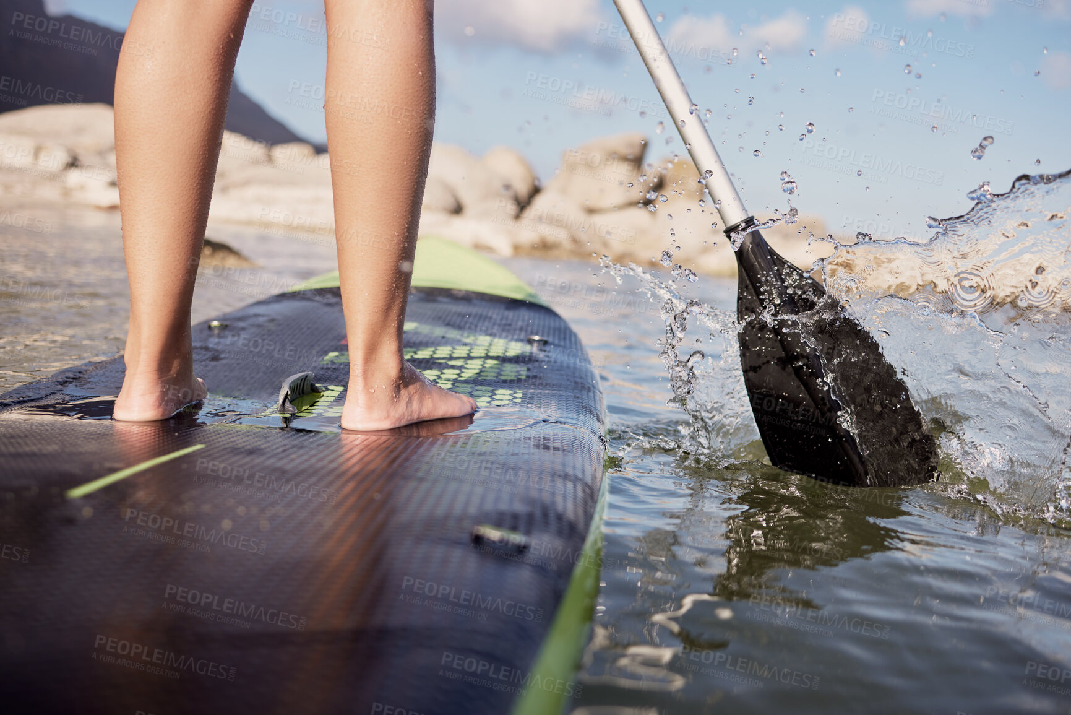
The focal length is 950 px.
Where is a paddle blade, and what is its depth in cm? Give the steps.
Position in the image: (823, 382)
Edges: (737, 253), (895, 485)
Size in pixels = sqrt((895 - 737)^2 + (485 - 253)^2) = 281 px
Real size: about 37.0 cm
Distance from the camera = focal length * real size / size in pixels = 950 * 37.0 / 281 = 125.1 cm
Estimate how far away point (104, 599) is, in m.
0.701
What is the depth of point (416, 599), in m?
0.738
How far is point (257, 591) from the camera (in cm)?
72.5
